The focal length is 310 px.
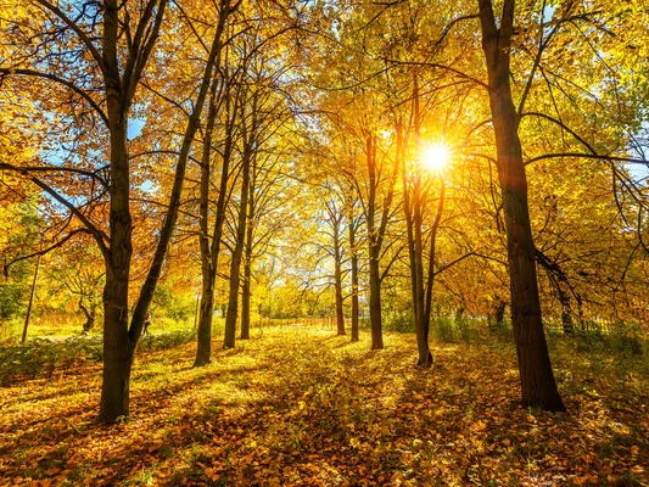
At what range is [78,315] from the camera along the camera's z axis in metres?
31.8

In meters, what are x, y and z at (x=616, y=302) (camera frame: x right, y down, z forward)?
(6.86, 1.39, 7.21)

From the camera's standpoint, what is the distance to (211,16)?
7773 millimetres

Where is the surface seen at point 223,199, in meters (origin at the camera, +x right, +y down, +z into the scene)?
(-3.30, -1.45, 10.19)

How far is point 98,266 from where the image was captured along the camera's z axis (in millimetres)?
10433

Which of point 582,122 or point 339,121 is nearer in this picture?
point 582,122

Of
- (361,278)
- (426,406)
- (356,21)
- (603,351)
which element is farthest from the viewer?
(361,278)

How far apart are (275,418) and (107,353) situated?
2.92 metres

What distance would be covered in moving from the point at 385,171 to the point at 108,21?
31.9 feet

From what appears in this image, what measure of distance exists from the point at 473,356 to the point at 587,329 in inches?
230

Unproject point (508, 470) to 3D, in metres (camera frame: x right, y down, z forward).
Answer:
(2.00, 2.47, 3.35)

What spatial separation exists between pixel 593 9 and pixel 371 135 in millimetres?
6580

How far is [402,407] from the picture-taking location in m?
5.57

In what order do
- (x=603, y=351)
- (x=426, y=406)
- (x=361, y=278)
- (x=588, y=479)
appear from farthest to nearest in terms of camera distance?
(x=361, y=278) → (x=603, y=351) → (x=426, y=406) → (x=588, y=479)

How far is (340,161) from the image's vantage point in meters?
12.6

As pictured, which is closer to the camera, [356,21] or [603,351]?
[356,21]

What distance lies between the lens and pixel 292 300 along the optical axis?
20.7 m

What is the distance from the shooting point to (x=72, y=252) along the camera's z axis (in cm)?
675

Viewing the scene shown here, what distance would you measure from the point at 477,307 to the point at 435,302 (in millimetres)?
5925

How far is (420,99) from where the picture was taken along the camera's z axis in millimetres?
9399

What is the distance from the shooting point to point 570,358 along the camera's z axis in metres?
8.99

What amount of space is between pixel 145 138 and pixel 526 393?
12277 mm

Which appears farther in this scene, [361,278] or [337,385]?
[361,278]
